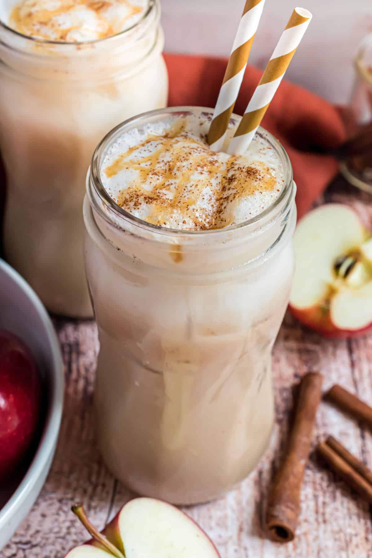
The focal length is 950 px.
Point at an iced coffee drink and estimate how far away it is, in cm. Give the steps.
Location: (187, 300)
Edge pixels: (184, 501), (192, 108)
Span in pixels = sqrt((192 - 184)**2 + (501 - 108)**2) = 393 px
Real span ~ 14.8 cm
Depth = focal length * real span / span in pixels = 950 * 14.8 / 393 = 35.8 cm
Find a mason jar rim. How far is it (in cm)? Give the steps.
Location: (164, 230)
Edge pixels: (90, 170), (293, 186)
Span in pixels = sqrt((293 - 90)**2 + (186 - 170)**2) = 204 px
Real span ~ 7.4 cm
Depth = focal length * real span / span in pixels = 950 * 7.4 / 204 = 34.5 cm
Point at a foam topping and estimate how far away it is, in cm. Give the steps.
Location: (188, 175)
Edge pixels: (101, 166), (280, 187)
Span in pixels = sqrt((280 - 101)**2 + (187 - 166)**2) = 180 px
Real span ~ 6.6 cm
Depth = focal length * real span / span in pixels = 950 * 6.6 / 180 = 34.8 cm
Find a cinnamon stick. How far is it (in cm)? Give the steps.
Location: (294, 462)
Edge pixels: (275, 539), (314, 372)
Span in pixels = sqrt((314 - 275)**2 + (539 - 372)**2) = 171 px
Real span ~ 7.8 cm
Depth = focal length * real span / span in pixels = 950 * 7.8 / 171 = 43.3 cm
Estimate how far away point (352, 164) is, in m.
0.588
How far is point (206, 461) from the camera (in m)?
0.409
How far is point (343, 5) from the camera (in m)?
0.557
